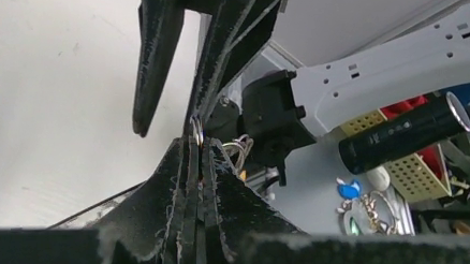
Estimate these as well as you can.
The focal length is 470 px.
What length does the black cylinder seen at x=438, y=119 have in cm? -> 21.2
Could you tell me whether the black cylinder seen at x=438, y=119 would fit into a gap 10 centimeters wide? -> Yes
